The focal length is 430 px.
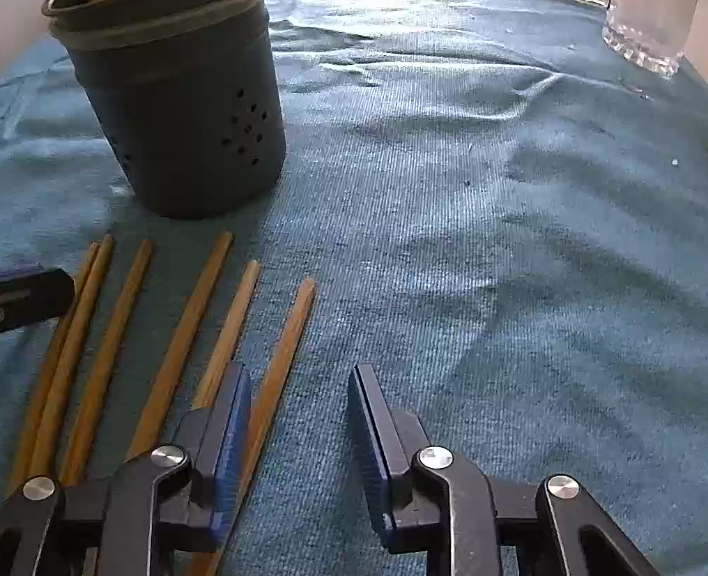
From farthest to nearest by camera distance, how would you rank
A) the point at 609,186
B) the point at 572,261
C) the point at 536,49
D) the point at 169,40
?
the point at 536,49
the point at 609,186
the point at 572,261
the point at 169,40

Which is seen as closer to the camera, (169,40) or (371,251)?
(169,40)

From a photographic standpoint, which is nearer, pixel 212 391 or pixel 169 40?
pixel 169 40

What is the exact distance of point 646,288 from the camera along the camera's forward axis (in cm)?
14.9

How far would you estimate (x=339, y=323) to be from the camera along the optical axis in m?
0.144

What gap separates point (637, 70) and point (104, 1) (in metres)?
0.358

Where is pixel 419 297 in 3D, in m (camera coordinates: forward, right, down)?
(0.150, 0.023, 0.003)

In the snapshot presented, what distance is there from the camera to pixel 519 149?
19.3 centimetres

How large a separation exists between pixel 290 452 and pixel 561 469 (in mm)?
85

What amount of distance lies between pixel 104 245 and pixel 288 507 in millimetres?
129

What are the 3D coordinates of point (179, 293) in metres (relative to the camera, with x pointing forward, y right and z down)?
(0.150, -0.065, 0.003)

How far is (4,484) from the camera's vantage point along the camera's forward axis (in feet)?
0.340

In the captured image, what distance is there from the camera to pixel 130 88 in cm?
11.2

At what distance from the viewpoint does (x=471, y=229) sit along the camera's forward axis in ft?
0.541

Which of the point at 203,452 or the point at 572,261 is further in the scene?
the point at 572,261

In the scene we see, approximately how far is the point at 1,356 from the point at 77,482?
0.071 m

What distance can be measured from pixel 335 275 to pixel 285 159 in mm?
69

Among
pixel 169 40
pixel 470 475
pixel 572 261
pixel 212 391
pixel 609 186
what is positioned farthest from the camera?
pixel 609 186

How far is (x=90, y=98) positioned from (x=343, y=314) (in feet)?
0.396

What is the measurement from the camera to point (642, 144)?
0.201 meters

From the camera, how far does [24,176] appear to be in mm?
191

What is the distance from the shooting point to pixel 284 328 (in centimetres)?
14.1

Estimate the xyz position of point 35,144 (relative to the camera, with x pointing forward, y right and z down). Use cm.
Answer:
(20.8, -20.3, -9.2)
